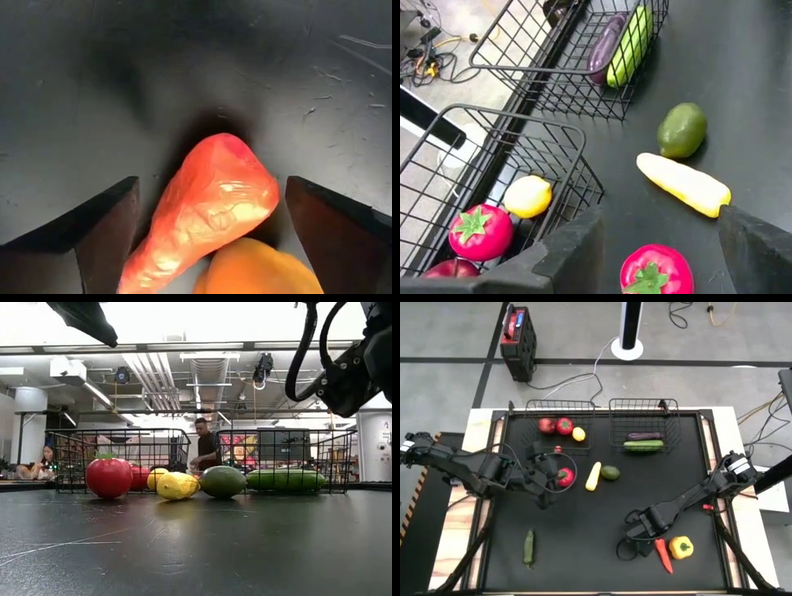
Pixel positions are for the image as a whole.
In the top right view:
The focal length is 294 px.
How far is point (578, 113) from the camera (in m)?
0.460
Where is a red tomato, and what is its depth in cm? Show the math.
Position in the image: (655, 280)
Edge pixels: (620, 282), (692, 282)
Apparent span = 692 − 620 = 72 px
Real span ≈ 6.6 cm
Depth = focal length × real span ÷ apparent span = 294 × 6.6 ÷ 72 = 26.9 cm
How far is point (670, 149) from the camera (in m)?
0.347
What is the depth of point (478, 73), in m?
2.132
